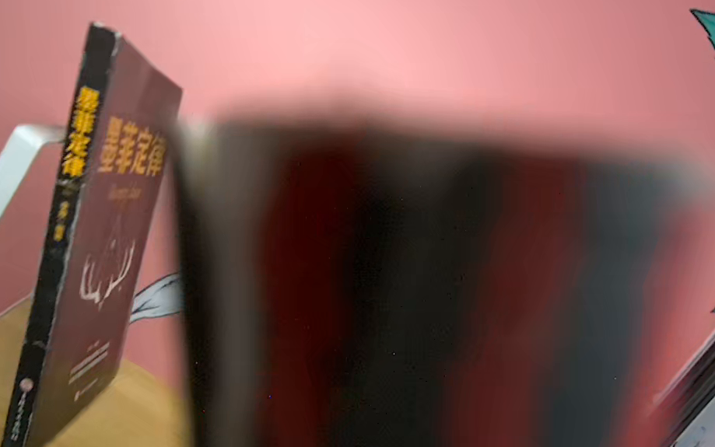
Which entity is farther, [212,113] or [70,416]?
[212,113]

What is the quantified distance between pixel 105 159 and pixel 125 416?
0.188m

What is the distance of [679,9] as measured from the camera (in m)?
0.680

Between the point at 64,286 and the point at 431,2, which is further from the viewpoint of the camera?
the point at 431,2

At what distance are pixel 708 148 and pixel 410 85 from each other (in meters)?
0.386

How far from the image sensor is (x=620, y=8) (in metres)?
0.659

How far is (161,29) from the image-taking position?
525 millimetres

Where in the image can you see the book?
[406, 444]

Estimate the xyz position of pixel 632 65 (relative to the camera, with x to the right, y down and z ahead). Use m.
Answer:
(0.305, -0.158, 0.673)

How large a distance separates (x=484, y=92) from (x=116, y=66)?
1.505 ft

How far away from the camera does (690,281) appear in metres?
0.734

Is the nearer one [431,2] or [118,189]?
[118,189]

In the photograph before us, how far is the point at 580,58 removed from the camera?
0.654m

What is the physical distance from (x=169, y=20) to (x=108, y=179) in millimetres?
304

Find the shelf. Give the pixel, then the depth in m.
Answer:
(114,436), 0.322 m

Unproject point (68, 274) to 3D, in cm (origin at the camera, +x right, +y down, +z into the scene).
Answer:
(-14.6, 2.4, 24.9)

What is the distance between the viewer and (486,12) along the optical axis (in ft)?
2.023

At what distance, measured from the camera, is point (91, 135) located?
24.2 cm

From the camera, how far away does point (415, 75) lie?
60.4 cm
